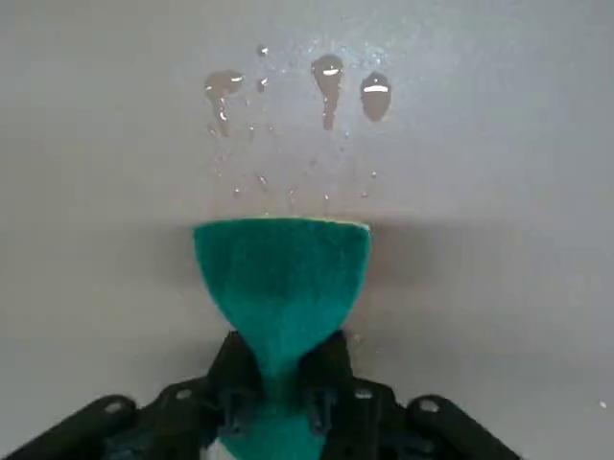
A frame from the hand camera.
Is the point at x=57, y=378 in front of the sponge at x=280, y=282, as seen from the camera? Return JSON.

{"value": false}

How far into the scene is the point at x=554, y=359, counting from the camera? In millimetres, please. Return JSON.

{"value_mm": 162}

Which of the two, the table at x=499, y=144 or the point at x=109, y=354, is further from the camera? Return JSON.

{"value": "point at x=109, y=354"}

Determine whether the point at x=221, y=138 is positioned at a distance of less than 80 mm from the camera. Return JSON.

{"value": false}

Which would the camera see as farther away: the point at x=145, y=273 or the point at x=340, y=27? Return JSON.

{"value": "point at x=145, y=273"}

Need depth of the point at x=592, y=332 from the camera. In millimetres, please. Return JSON.

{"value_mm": 158}

How distant is the sponge at x=280, y=282 from the point at x=340, y=27? In millimetres, please. Return JSON.

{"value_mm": 104}

